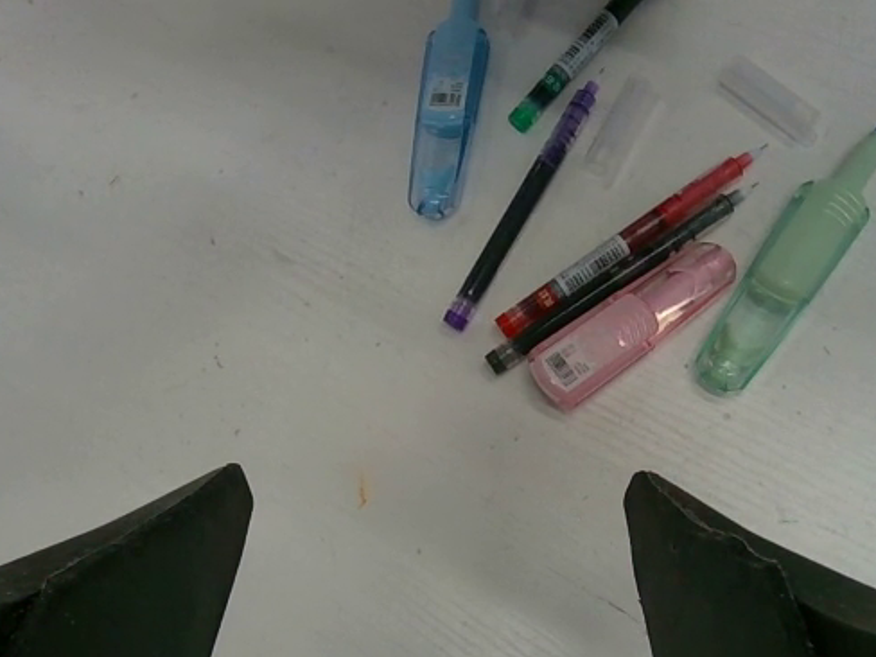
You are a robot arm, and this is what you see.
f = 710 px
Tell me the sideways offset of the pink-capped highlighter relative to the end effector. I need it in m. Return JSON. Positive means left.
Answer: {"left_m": -0.050}
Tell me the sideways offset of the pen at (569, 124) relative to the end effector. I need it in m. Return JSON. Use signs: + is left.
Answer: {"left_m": -0.047}
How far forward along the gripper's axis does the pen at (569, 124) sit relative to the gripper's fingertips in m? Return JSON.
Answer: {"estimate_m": 0.187}
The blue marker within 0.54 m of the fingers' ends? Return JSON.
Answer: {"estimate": true}
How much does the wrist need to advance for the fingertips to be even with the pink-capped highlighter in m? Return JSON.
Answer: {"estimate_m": 0.099}
